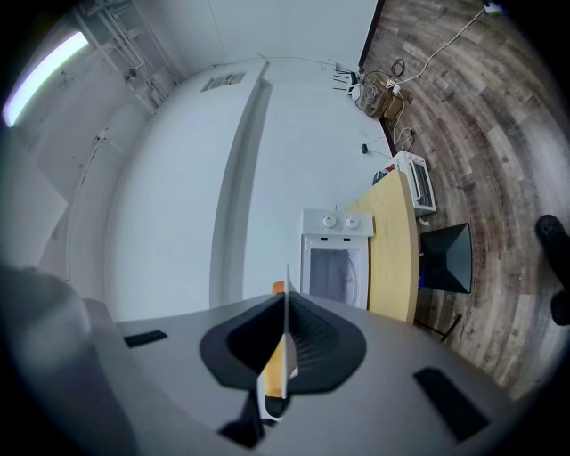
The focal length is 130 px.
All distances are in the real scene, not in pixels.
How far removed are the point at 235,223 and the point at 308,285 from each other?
73.6 cm

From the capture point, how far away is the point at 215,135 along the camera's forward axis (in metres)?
0.92

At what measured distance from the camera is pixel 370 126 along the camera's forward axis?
1.09 metres

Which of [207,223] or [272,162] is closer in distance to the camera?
[207,223]

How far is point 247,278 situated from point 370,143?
62.64 inches

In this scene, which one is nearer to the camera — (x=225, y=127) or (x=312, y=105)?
(x=225, y=127)

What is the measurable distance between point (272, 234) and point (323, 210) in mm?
567

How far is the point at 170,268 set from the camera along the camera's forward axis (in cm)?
73.7

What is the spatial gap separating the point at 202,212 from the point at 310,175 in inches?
32.23

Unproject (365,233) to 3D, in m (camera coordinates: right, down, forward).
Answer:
(0.264, 0.020, 0.409)

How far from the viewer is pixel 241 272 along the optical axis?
2.921 feet

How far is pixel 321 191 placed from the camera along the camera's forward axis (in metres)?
0.97

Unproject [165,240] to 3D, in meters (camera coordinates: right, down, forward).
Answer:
(-0.874, 0.088, 0.776)

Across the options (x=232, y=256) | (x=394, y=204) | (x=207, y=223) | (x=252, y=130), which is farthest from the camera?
(x=252, y=130)

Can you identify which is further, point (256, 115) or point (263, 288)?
point (256, 115)

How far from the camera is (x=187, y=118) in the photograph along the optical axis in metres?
1.02

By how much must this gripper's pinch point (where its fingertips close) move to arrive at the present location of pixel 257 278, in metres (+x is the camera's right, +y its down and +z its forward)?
(-0.188, 0.294, 0.772)

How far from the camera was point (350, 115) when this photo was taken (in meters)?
1.11

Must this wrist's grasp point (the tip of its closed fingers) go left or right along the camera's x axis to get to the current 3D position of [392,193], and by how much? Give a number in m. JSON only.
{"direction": "right", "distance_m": 0.323}

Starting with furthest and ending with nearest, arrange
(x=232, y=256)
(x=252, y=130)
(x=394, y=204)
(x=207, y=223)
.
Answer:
1. (x=252, y=130)
2. (x=232, y=256)
3. (x=207, y=223)
4. (x=394, y=204)

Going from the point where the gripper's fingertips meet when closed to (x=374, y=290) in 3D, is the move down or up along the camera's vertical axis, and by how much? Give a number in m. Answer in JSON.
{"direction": "down", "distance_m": 0.167}

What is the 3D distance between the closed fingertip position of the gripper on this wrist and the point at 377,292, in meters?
0.45

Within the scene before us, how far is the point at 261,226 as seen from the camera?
0.94m

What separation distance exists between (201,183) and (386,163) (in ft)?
5.16

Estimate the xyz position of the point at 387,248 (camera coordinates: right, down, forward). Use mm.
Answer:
(313, 62, 355)

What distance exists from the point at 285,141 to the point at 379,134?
1019mm

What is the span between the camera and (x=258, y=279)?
34.54 inches
